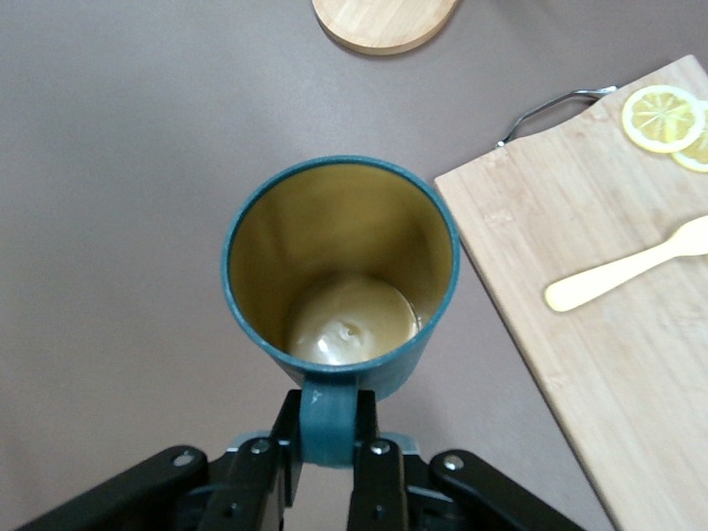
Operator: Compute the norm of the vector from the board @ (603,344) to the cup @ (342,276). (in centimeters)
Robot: 22.6 centimetres
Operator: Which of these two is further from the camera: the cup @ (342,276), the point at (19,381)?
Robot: The point at (19,381)
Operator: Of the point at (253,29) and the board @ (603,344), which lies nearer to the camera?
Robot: The board @ (603,344)
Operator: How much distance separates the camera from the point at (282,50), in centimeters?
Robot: 40.4 centimetres
